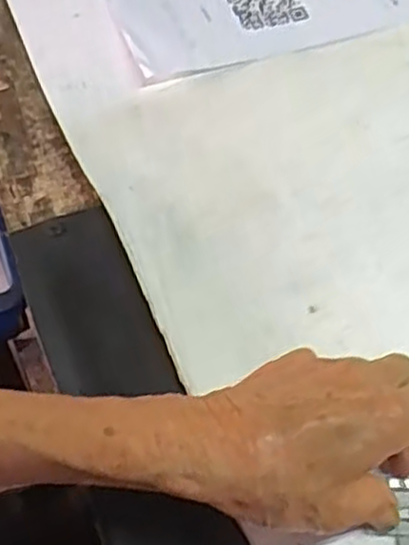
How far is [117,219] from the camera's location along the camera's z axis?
0.359 m

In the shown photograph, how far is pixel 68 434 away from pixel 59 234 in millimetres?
146

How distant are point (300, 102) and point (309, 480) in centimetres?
25.5

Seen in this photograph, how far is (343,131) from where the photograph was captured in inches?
16.60

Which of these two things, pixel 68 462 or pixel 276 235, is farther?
pixel 276 235

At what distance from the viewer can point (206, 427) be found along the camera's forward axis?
0.241 meters

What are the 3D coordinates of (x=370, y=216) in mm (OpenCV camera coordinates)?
(88, -29, 396)

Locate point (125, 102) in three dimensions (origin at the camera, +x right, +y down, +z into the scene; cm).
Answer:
(-4.5, -9.6, 42.4)

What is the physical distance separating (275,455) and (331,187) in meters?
0.202

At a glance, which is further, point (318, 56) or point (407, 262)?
point (318, 56)

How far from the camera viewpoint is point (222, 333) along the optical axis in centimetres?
34.9

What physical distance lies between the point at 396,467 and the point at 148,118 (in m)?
0.233

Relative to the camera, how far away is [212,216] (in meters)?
0.384

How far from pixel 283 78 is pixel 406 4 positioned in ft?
0.332

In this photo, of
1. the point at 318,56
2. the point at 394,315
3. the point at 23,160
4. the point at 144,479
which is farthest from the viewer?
the point at 318,56

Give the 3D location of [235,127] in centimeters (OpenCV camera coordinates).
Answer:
(1.7, -8.0, 41.7)

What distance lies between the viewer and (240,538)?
292 millimetres

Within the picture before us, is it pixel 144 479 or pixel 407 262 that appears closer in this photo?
pixel 144 479

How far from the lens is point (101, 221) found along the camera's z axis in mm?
364

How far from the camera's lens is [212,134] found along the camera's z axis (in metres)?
0.416

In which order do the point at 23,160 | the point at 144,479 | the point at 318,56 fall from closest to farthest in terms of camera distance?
the point at 144,479 → the point at 23,160 → the point at 318,56

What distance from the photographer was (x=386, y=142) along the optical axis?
422mm

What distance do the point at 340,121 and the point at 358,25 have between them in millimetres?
82
